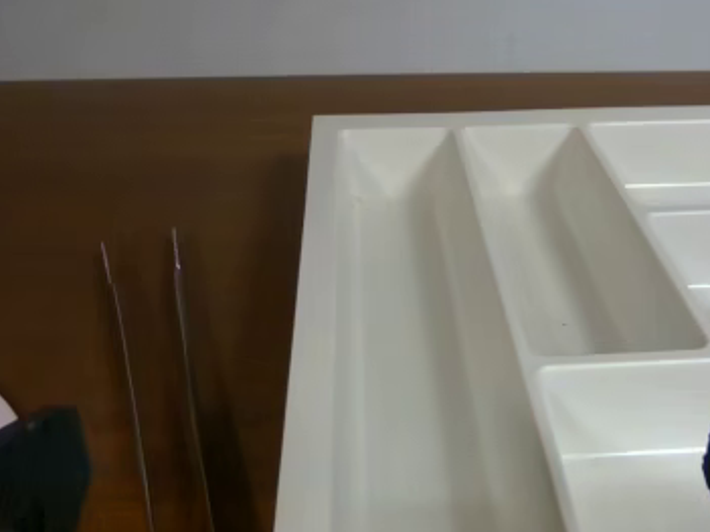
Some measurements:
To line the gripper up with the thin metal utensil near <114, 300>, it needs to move 15.7 cm to the left.
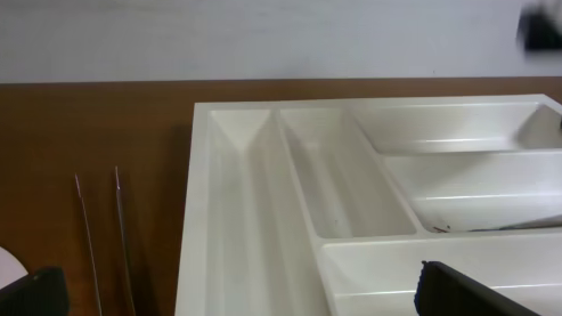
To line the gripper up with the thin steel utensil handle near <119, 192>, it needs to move 12.8 cm to the left.
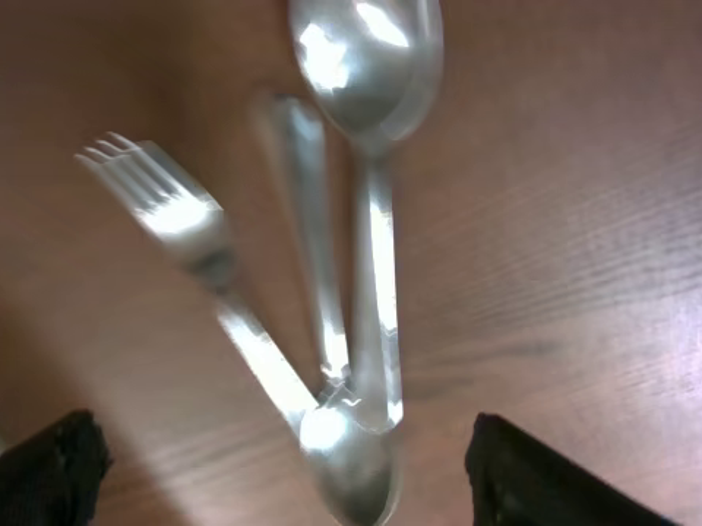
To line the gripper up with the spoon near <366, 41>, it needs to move 2.9 cm to the right.
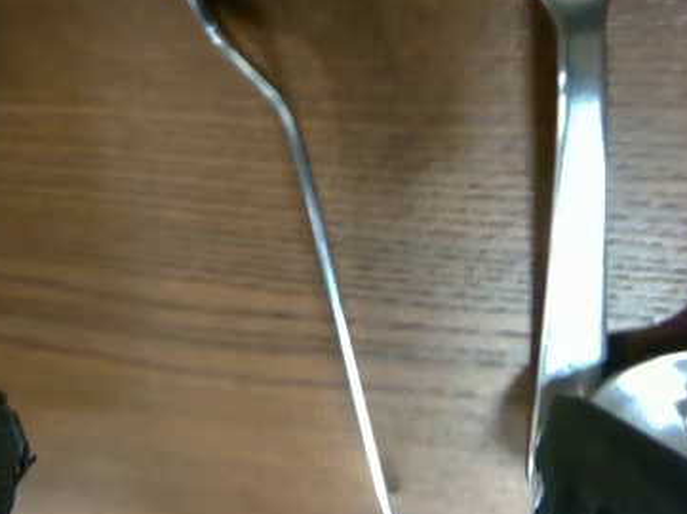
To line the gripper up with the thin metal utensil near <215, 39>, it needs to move 1.2 cm to the left.
